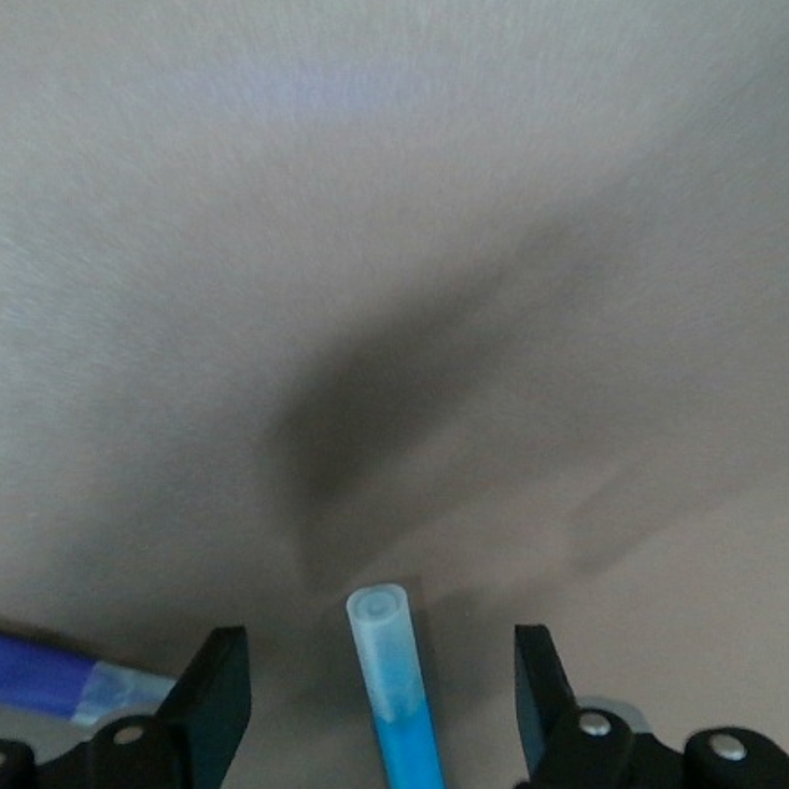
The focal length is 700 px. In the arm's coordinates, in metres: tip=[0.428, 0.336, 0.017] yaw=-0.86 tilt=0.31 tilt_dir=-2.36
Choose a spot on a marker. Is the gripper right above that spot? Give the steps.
Marker: pixel (401, 714)
Going straight down, the gripper lands at: (381, 625)
Error right in the image ≈ 0.005 m
Error up in the image ≈ -0.028 m
Image right, in the arm's axes = (cos(yaw), sin(yaw)) = (cos(-0.86), sin(-0.86)) = (0.652, -0.758)
Image up, in the arm's axes = (-sin(yaw), cos(yaw)) = (0.758, 0.652)
Move = error right × image right + error up × image up = 0.005 × (0.652, -0.758) + (-0.028) × (0.758, 0.652) = (-0.018, -0.022) m
Goal = tip + move = (0.428, 0.336) + (-0.018, -0.022) = (0.410, 0.314) m
Length of the move = √((-0.018)² + (-0.022)²) = 0.028 m
Lined up (within 0.02 m)? 0.028 ≥ 0.02, so no
